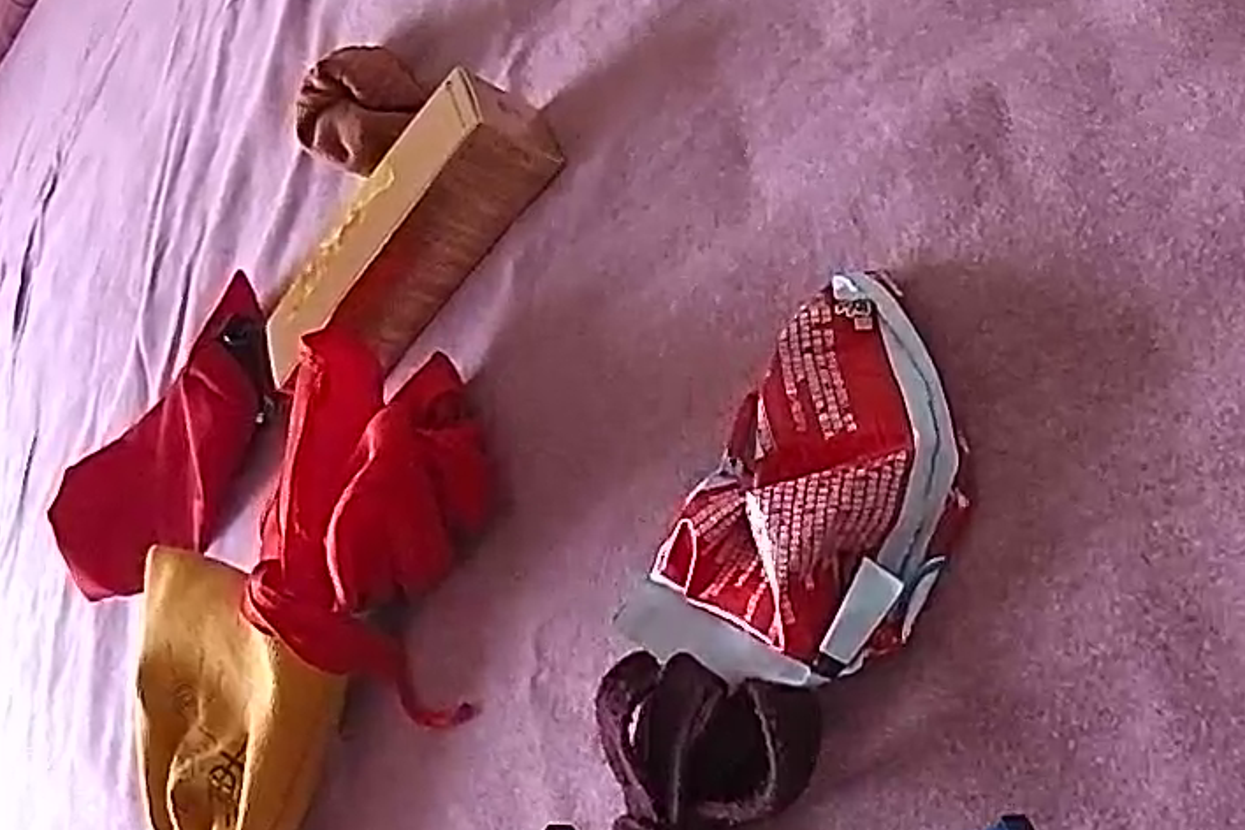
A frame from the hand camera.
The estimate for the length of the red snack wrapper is 85 mm.
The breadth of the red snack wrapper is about 53 mm.
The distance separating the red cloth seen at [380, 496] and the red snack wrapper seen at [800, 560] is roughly 128 mm.
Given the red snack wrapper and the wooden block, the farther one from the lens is the wooden block.
